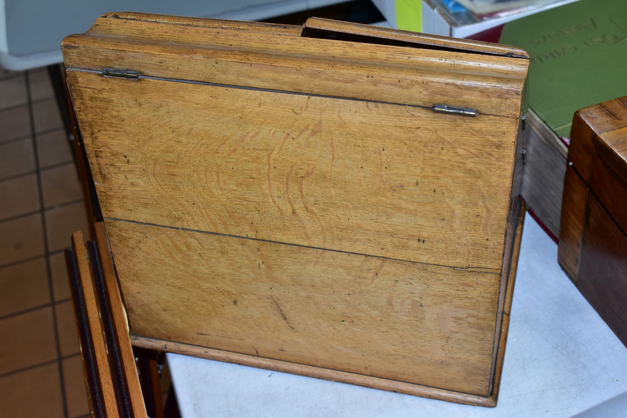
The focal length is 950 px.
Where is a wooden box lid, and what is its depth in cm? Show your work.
Pixel: (310, 195)
Opposite edges: (71, 94), (510, 279)
Apparent size = sqrt((510 - 71)^2 + (279 - 94)^2) = 476 px
Actual size ≈ 40.4 cm
Distance from the camera = focal length * actual size / apparent size = 950 * 40.4 / 476 = 80.6 cm
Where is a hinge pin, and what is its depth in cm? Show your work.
Pixel: (454, 110)
Opposite edges: (431, 108), (478, 113)
Apparent size = sqrt((478 - 431)^2 + (113 - 108)^2) = 47 px
Actual size ≈ 3.6 cm
Distance from the camera = focal length * actual size / apparent size = 950 * 3.6 / 47 = 72.8 cm
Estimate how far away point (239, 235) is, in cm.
85.9
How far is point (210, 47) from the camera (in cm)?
76.9
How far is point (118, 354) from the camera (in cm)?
95.9
